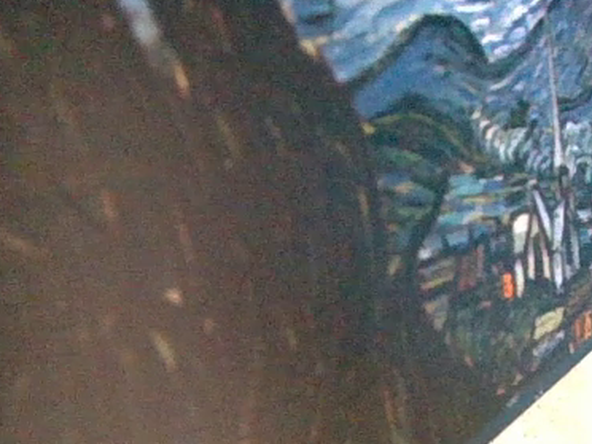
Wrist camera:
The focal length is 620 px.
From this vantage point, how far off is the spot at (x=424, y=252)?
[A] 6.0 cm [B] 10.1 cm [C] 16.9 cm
A
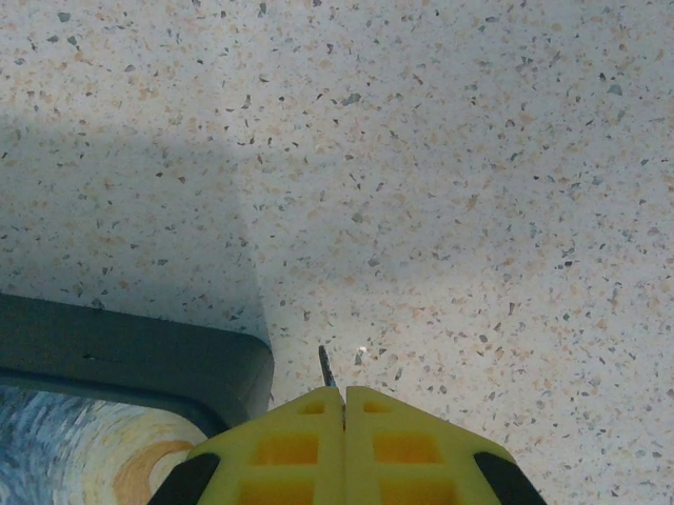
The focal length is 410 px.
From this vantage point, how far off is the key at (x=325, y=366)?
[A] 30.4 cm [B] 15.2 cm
B
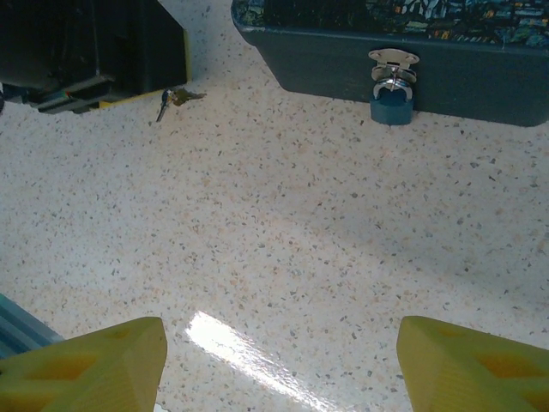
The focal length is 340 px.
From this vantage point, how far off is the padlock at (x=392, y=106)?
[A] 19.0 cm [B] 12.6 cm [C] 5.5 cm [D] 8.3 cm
A
